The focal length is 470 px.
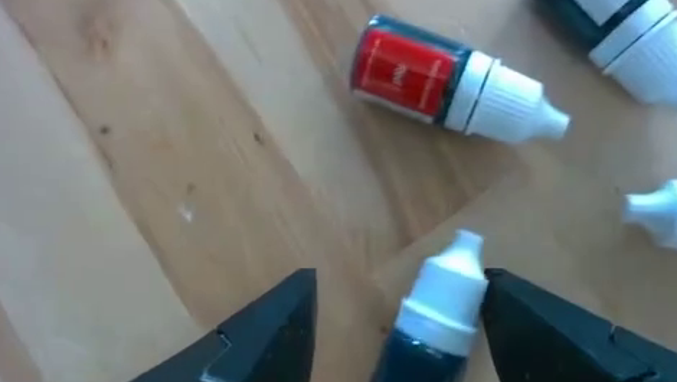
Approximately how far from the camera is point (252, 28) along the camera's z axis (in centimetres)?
12.1

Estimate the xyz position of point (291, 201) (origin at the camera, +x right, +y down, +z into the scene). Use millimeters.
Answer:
(-11, 3, 114)

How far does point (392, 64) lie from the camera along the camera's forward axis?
0.305 ft

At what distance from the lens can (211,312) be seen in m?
0.115

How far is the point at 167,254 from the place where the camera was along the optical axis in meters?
0.119

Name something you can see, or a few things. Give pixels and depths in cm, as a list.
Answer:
- red bottle [431, 80]: 9.1 cm

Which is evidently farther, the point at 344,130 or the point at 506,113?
the point at 344,130

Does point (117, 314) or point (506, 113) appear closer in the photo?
point (506, 113)

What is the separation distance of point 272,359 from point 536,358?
0.147 ft

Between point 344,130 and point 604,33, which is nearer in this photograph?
point 604,33

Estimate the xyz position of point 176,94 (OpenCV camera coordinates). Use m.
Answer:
(-0.041, -0.024, 0.123)

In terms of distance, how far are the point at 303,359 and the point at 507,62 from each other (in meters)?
0.080

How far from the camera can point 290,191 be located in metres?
0.114

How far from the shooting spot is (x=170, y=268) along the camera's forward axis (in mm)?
118

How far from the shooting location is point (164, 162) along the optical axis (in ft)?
0.399

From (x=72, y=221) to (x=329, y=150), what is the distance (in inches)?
2.74

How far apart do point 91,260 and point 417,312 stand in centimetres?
8.4

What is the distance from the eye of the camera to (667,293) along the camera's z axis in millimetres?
96
